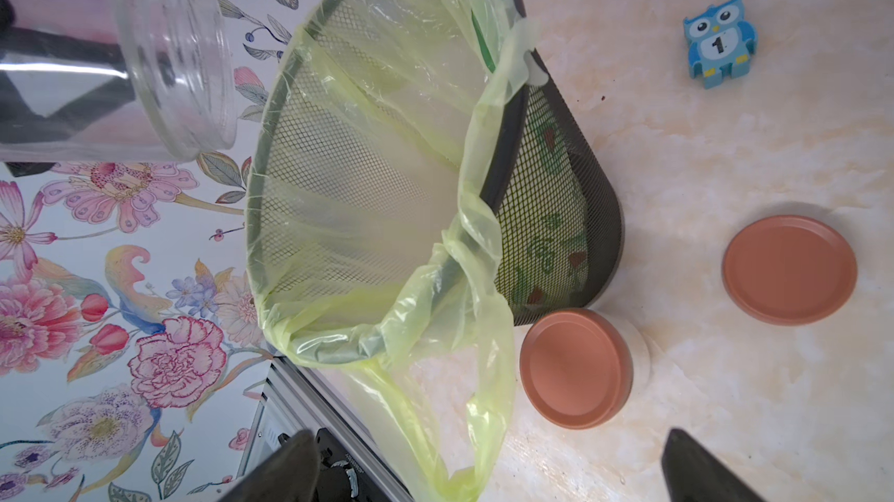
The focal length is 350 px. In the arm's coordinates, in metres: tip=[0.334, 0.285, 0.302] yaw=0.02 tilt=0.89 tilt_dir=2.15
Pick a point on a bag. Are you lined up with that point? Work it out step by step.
Bag: at (475, 281)
Spot straight below the gripper: (659, 386)
Gap right in the picture ≈ -0.016 m
Gap up in the picture ≈ 0.049 m
Picture right, in the arm's axes = (cos(yaw), sin(yaw)) = (cos(0.02), sin(0.02)) = (1.000, 0.020)
Picture up, in the arm's axes = (-sin(yaw), cos(yaw)) = (-0.020, 1.000)
Move = gap right × picture right + gap up × picture up = -0.016 × (1.000, 0.020) + 0.049 × (-0.020, 1.000) = (-0.017, 0.049) m
New position = tip + move = (0.334, 0.285) + (-0.017, 0.049) = (0.317, 0.334) m
Length of the move = √((-0.017)² + 0.049²) = 0.052 m
Lined up (within 0.02 m)? 0.052 ≥ 0.02, so no
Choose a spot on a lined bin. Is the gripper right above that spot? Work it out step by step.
Lined bin: at (569, 185)
Spot straight below the gripper: (659, 386)
Gap right in the picture ≈ -0.016 m
Gap up in the picture ≈ 0.126 m
Picture right, in the arm's axes = (cos(yaw), sin(yaw)) = (cos(0.02), sin(0.02)) = (1.000, 0.020)
Picture up, in the arm's axes = (-sin(yaw), cos(yaw)) = (-0.020, 1.000)
Move = gap right × picture right + gap up × picture up = -0.016 × (1.000, 0.020) + 0.126 × (-0.020, 1.000) = (-0.019, 0.126) m
New position = tip + move = (0.334, 0.285) + (-0.019, 0.126) = (0.315, 0.411) m
Length of the move = √((-0.019)² + 0.126²) = 0.127 m
Lined up (within 0.02 m)? 0.127 ≥ 0.02, so no
